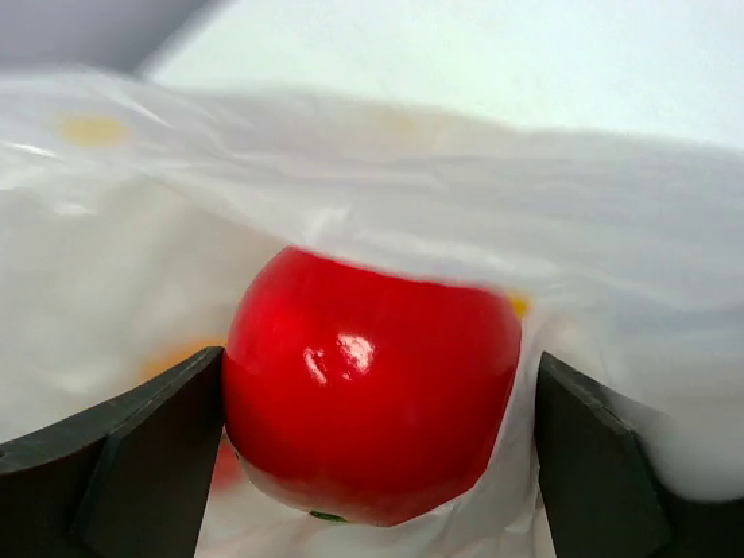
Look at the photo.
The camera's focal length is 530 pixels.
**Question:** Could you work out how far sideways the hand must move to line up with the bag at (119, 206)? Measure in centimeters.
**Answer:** Left by 15.4 cm.

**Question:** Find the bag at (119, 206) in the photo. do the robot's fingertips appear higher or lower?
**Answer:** Lower.

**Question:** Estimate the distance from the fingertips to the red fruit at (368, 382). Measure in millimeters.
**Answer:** 38 mm.

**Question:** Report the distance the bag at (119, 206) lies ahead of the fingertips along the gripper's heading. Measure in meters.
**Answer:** 0.160 m.

